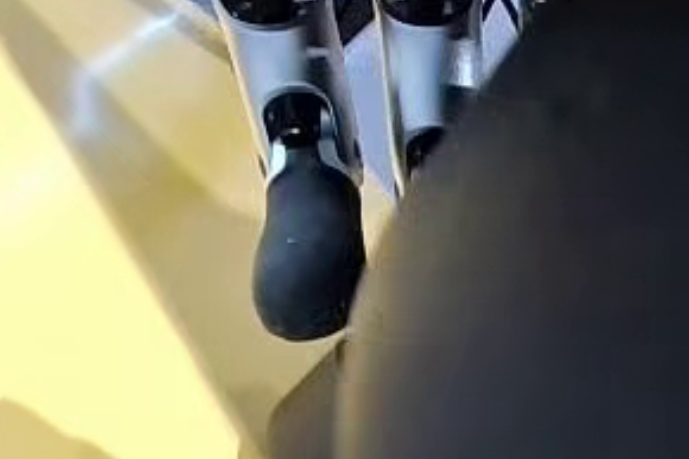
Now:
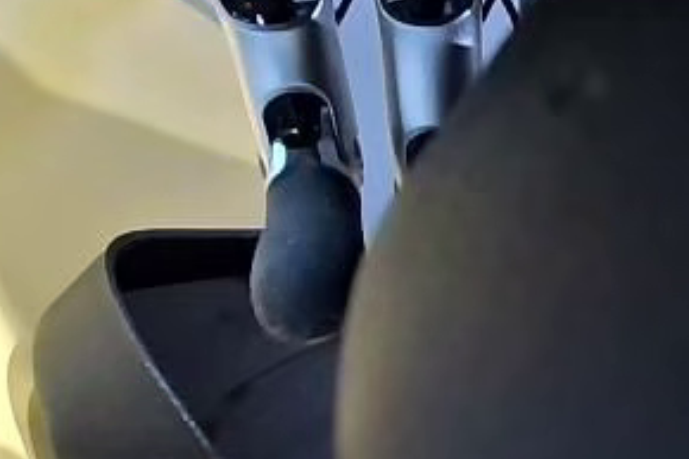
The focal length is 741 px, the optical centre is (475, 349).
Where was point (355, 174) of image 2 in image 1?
on the gripper
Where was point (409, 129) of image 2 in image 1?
on the gripper
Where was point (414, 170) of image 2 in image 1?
on the gripper
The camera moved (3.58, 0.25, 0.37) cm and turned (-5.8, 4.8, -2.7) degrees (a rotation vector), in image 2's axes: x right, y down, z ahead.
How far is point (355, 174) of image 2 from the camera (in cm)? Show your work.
In image 1: it moves with the camera, so can't triangulate
Depth by eye ~ 11.8 cm
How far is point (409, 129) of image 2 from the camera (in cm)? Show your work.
In image 1: it moves with the camera, so can't triangulate
Depth by eye ~ 11.4 cm
